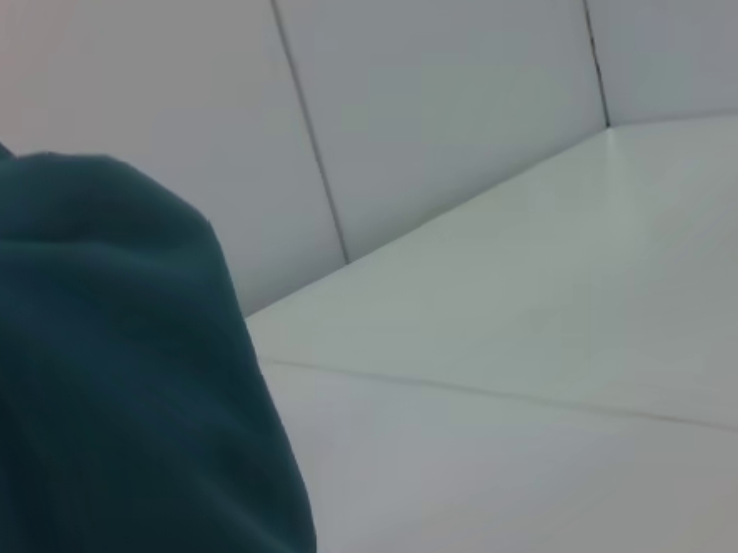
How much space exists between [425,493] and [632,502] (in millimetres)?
97

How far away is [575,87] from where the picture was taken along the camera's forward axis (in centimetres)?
110.7

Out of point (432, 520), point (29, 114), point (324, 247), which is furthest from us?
point (324, 247)

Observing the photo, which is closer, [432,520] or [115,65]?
[432,520]

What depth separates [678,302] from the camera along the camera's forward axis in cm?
59.5

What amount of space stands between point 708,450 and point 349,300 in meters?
0.400

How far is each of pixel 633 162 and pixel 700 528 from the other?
2.119 feet

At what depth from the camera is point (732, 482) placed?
39.8 cm

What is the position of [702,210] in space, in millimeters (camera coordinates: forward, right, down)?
(761, 255, -50)

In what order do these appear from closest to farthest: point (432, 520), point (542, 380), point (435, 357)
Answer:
point (432, 520)
point (542, 380)
point (435, 357)

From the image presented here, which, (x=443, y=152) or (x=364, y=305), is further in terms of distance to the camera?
(x=443, y=152)

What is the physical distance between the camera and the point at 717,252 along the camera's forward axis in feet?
2.171

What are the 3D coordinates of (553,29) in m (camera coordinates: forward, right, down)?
(1.081, 0.200, -0.269)

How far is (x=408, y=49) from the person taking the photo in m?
0.963

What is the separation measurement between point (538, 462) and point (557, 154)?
690mm

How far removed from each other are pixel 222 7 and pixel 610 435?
1.754 feet

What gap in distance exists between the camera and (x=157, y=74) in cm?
81.3

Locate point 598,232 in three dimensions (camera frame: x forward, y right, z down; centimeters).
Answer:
(78.2, 18.0, -3.5)

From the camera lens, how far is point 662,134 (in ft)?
3.483

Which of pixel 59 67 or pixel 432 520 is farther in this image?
pixel 59 67

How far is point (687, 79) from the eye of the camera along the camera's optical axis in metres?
1.054

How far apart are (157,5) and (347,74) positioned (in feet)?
0.614

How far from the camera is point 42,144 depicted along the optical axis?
2.506 feet
